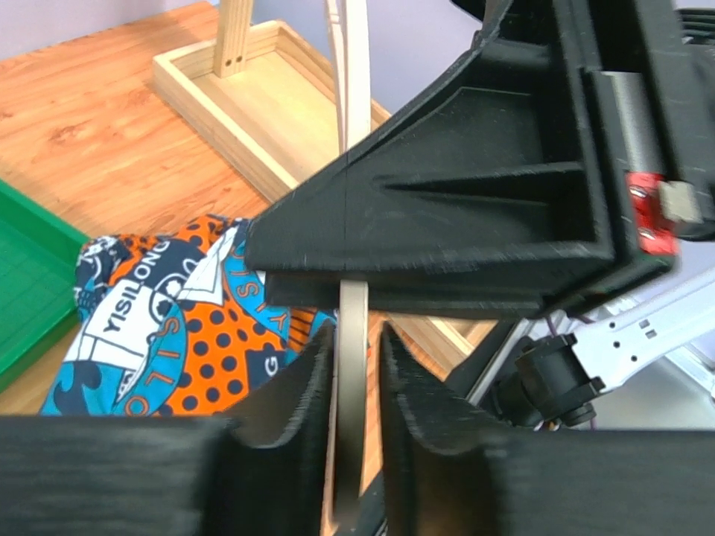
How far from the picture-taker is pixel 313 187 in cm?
11.4

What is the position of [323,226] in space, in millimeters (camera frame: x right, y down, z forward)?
(-8, -9, 111)

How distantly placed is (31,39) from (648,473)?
832 mm

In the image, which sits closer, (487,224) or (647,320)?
(487,224)

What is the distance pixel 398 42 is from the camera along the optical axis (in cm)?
73.7

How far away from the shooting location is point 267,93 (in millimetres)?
747

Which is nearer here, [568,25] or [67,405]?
[568,25]

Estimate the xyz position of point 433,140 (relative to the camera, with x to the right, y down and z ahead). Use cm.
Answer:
(1.9, -3.2, 12.0)

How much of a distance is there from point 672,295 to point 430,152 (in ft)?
1.311

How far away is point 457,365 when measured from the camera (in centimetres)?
59.6

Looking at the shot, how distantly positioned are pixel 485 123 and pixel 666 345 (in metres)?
0.396

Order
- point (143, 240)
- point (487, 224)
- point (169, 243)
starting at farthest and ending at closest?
1. point (143, 240)
2. point (169, 243)
3. point (487, 224)

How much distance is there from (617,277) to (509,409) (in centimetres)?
48.4

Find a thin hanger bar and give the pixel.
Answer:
[352,301]

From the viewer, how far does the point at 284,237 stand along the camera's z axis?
4.31 inches

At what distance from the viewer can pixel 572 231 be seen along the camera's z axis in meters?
0.109

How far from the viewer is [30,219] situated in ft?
1.574

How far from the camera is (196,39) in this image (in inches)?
30.48
